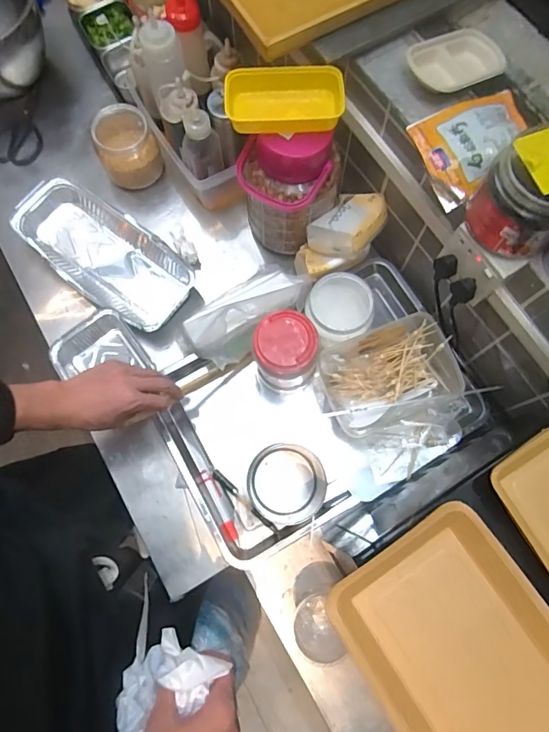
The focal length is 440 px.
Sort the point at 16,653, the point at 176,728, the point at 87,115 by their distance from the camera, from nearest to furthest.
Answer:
the point at 16,653 → the point at 176,728 → the point at 87,115

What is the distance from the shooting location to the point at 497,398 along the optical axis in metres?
0.75

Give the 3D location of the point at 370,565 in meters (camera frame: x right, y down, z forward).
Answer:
(0.093, 0.192, 0.426)

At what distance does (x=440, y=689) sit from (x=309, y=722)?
1.13 m

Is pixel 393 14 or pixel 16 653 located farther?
pixel 393 14

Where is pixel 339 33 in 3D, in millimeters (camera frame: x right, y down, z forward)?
(90, -461, 611)

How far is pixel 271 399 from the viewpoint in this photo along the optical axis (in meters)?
0.77

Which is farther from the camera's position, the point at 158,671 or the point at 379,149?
the point at 379,149

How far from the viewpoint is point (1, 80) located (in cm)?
81.1

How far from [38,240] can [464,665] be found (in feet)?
2.85

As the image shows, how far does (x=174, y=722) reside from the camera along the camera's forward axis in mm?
408

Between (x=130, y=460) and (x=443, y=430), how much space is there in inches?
20.50

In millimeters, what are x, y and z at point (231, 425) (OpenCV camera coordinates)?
(-88, 124, 914)

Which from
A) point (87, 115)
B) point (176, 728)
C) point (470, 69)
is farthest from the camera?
point (87, 115)

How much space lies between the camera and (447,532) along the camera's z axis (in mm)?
445

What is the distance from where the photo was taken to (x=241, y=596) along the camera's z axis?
1.28 metres

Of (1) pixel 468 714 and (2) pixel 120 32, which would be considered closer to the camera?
(1) pixel 468 714

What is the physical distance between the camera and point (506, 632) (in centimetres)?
42.0

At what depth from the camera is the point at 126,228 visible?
809 millimetres

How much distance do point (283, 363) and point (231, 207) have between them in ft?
1.36

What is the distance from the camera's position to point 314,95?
2.040ft

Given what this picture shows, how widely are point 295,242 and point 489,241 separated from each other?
331 mm

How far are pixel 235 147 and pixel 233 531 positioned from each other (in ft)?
2.04
